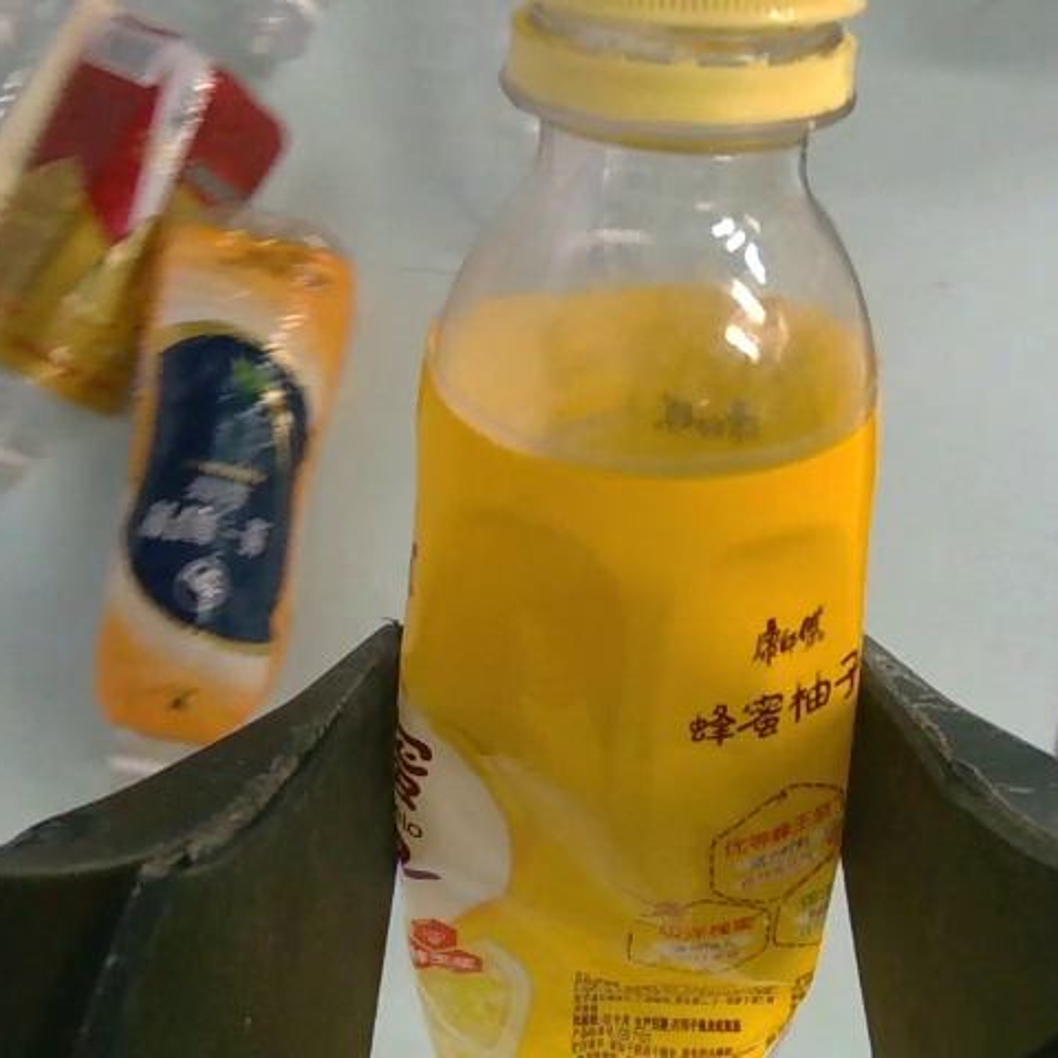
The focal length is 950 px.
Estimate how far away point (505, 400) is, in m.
0.090
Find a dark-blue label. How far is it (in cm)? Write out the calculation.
Location: (214, 505)
Edges: (190, 626), (245, 343)
Apparent span = √((245 − 190)² + (626 − 343)²) = 288 px
Real span ≈ 10.0 cm
Distance = focal length × real span / apparent span = 950 × 10.0 / 288 = 33.0 cm
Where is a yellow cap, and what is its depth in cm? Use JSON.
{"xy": [719, 89], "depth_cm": 7.3}
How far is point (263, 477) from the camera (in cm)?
33.0
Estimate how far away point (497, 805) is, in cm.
11.6
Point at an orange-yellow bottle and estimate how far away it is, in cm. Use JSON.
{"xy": [649, 408], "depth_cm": 8.8}
